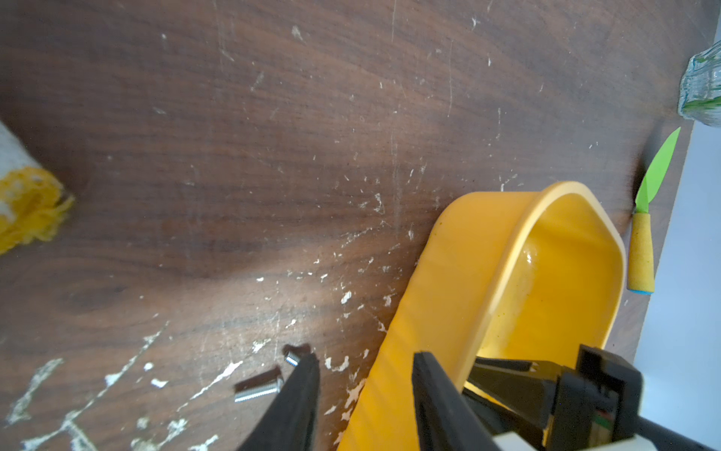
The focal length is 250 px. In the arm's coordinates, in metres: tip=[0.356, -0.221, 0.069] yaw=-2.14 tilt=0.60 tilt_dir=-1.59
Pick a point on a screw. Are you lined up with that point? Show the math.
Screw: pixel (251, 395)
Going straight down, the gripper lands at: (314, 303)
Error right in the image ~ -0.035 m
Error up in the image ~ -0.039 m
Image right, in the arm's axes = (cos(yaw), sin(yaw)) = (cos(-2.14), sin(-2.14)) = (-0.539, -0.842)
Image up, in the arm's axes = (-sin(yaw), cos(yaw)) = (0.842, -0.539)
Move = error right * image right + error up * image up = -0.035 * (-0.539, -0.842) + (-0.039) * (0.842, -0.539) = (-0.014, 0.050) m
Target = tip + move = (0.356, -0.221) + (-0.014, 0.050) = (0.342, -0.171) m
Distance to move = sqrt((-0.014)**2 + 0.050**2) = 0.052 m
Lined up (within 0.02 m)? 0.052 >= 0.02, so no
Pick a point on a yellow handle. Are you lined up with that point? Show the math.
Yellow handle: pixel (642, 284)
Going straight down, the gripper lands at: (314, 303)
Error right in the image ~ 0.441 m
Error up in the image ~ -0.070 m (as if seen from straight overhead; perspective puts the point's pixel above the landing spot)
Image right, in the arm's axes = (cos(yaw), sin(yaw)) = (cos(-2.14), sin(-2.14)) = (-0.539, -0.842)
Image up, in the arm's axes = (-sin(yaw), cos(yaw)) = (0.842, -0.539)
Move = error right * image right + error up * image up = 0.441 * (-0.539, -0.842) + (-0.070) * (0.842, -0.539) = (-0.297, -0.334) m
Target = tip + move = (0.356, -0.221) + (-0.297, -0.334) = (0.059, -0.555) m
Distance to move = sqrt((-0.297)**2 + (-0.334)**2) = 0.447 m
Lined up (within 0.02 m)? 0.447 >= 0.02, so no
